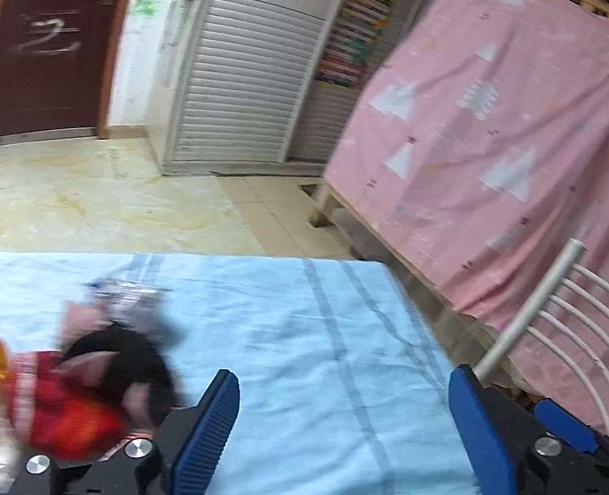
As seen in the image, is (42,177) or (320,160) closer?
(42,177)

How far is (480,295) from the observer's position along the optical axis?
1190 millimetres

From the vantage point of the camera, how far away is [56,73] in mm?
1701

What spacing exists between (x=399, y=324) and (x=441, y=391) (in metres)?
0.077

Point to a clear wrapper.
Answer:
(123, 293)

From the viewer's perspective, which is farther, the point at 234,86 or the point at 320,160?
the point at 320,160

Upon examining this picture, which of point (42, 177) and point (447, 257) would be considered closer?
point (447, 257)

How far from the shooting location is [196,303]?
0.910 ft

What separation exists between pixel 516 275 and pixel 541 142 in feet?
1.615

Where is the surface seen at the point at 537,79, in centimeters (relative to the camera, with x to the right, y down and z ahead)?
(83.7, -65.4, 107.0)

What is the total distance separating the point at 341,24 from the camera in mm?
1884

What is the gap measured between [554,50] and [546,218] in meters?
0.662

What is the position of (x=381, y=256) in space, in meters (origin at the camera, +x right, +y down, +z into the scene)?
(0.353, 0.040, 1.676)

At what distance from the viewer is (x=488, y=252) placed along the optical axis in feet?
3.902

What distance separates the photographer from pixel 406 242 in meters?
1.466

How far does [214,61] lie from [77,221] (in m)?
0.995

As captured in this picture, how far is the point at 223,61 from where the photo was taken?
1.682 m

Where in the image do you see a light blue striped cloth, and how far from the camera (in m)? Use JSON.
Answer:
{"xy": [279, 353], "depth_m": 0.264}

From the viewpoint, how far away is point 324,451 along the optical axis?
207mm
